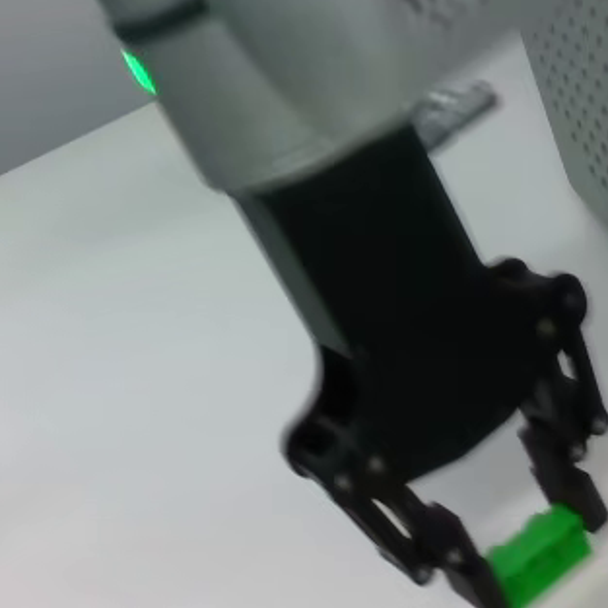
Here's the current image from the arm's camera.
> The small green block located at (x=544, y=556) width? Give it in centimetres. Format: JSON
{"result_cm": 1.7}
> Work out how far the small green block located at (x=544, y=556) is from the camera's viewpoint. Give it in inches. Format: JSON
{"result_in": 12.6}
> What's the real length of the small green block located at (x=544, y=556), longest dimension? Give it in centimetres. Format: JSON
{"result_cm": 2.9}
